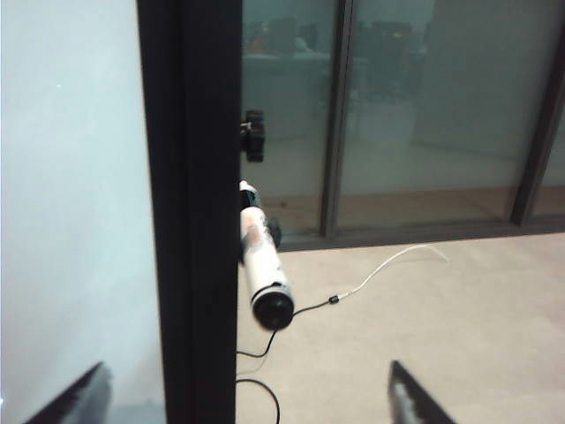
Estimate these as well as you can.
depth of pixel x=291, y=171 ... 1.75 m
real distance the white telescope @ x=262, y=269 to pixel x=445, y=300 ... 1.65 m
camera-to-pixel x=265, y=401 distance ... 1.15 m
pixel x=367, y=405 range from camera ... 1.15 m
more remote of pixel x=179, y=402 and the white telescope @ x=262, y=269 ... pixel x=179, y=402
pixel x=409, y=345-pixel x=445, y=300 closer to camera ... pixel x=409, y=345
camera range to pixel x=501, y=236 ... 2.15 m
